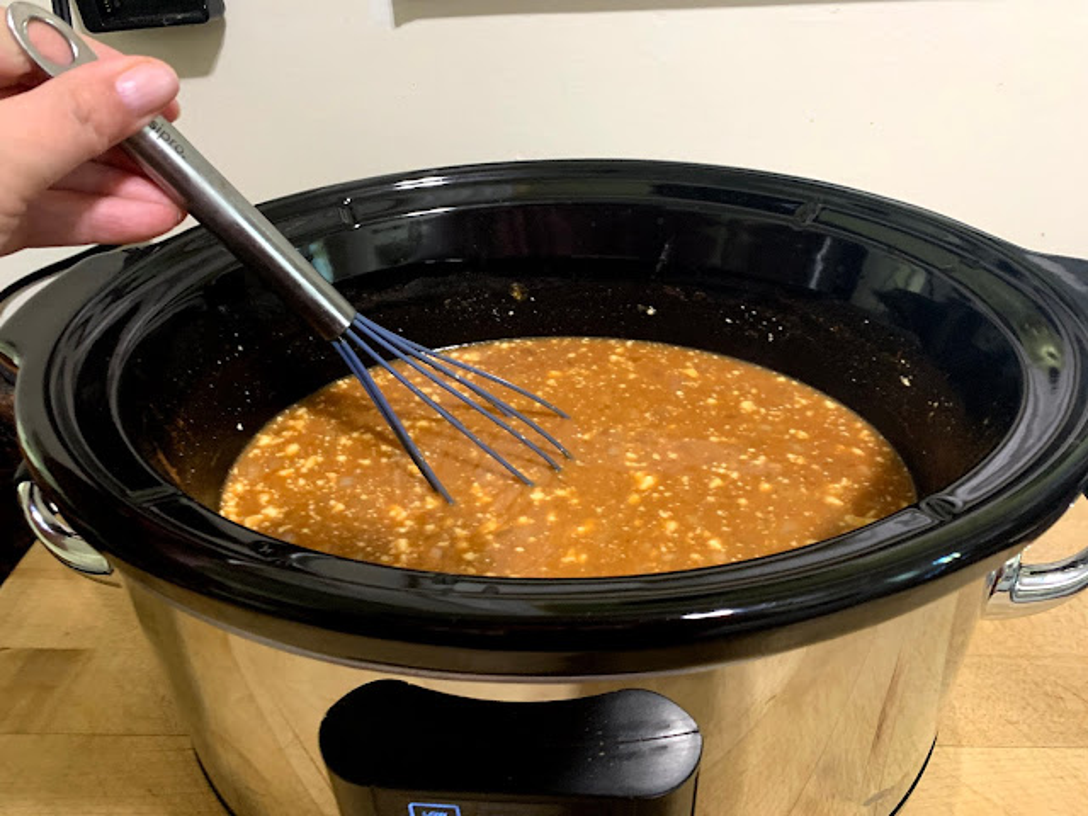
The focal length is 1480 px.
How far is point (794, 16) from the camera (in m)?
0.57
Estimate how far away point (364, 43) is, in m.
0.59
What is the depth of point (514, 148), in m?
0.61
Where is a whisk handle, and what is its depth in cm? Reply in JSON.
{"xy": [238, 225], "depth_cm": 44.7}
